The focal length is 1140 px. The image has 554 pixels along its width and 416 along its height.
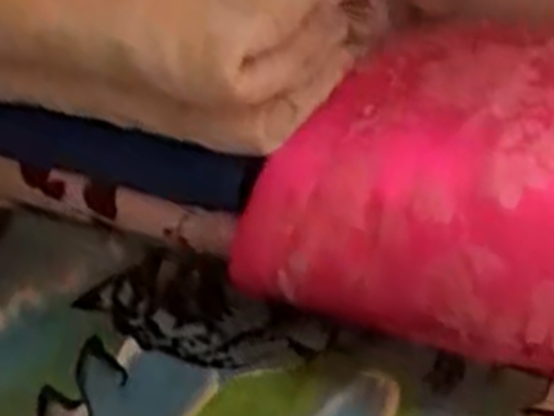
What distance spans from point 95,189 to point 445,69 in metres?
0.322

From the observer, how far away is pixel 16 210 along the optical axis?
109.4 cm

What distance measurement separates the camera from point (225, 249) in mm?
957

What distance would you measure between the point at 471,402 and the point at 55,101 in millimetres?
438

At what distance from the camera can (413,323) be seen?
859 millimetres

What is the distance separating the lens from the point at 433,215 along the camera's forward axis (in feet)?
2.736

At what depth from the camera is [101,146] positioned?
3.262ft

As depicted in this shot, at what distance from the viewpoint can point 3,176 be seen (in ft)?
3.491

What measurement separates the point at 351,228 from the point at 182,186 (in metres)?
0.176

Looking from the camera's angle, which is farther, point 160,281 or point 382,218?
point 160,281

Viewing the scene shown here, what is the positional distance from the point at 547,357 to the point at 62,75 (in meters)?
0.466

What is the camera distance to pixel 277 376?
88.0 cm

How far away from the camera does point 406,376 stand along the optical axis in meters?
0.877

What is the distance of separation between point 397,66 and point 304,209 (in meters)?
0.162

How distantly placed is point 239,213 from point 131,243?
0.470ft

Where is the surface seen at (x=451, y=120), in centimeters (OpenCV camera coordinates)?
(13.7, -6.9, 88.9)

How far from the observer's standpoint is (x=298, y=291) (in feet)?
2.991

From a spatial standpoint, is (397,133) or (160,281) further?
(160,281)

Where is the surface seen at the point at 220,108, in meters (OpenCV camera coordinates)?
(-0.042, -0.076, 0.890)

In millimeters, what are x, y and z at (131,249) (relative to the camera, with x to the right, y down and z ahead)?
(-131, 39, 1045)
